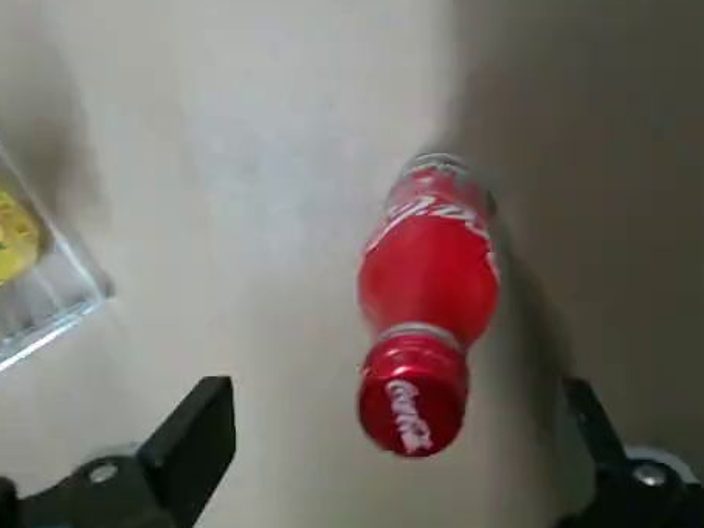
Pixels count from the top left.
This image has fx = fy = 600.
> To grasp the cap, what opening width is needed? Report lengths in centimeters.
2.8 centimetres
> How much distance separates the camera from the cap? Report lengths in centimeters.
15.1 centimetres
